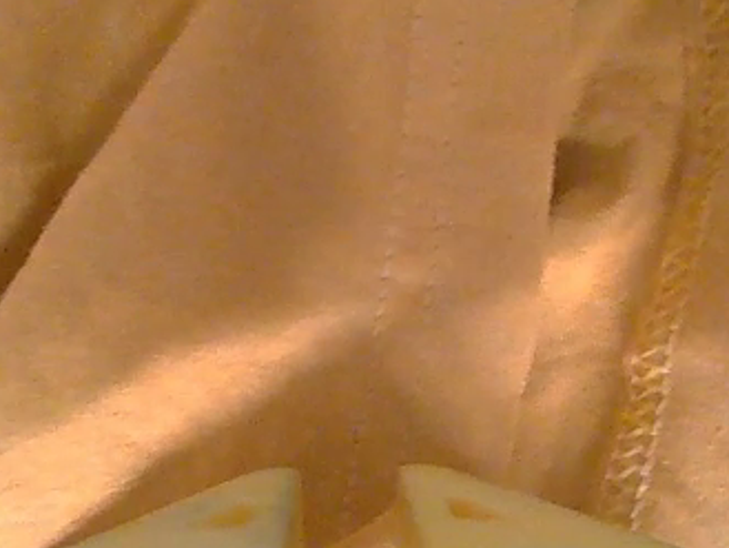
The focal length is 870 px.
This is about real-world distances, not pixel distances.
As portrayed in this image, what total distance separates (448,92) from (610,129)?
2.9cm

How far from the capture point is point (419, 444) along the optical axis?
106mm

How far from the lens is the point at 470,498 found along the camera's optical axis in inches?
3.35

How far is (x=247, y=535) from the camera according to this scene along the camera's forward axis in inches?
3.03

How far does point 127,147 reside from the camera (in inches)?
3.95

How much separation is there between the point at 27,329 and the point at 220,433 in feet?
0.083

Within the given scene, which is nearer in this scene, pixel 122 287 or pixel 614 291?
pixel 122 287

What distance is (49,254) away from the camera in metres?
0.099

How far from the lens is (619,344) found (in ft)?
0.393

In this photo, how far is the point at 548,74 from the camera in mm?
106

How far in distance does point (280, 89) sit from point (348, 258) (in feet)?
0.071

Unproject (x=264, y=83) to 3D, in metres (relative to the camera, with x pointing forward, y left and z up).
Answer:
(0.101, 0.012, 0.023)

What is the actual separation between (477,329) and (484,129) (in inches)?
0.94

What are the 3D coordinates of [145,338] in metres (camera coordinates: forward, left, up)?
(0.100, 0.025, -0.007)

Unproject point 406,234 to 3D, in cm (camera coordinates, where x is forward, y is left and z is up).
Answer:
(10.2, -0.5, 0.5)

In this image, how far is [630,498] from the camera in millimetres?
120

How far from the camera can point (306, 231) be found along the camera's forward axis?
0.102 m
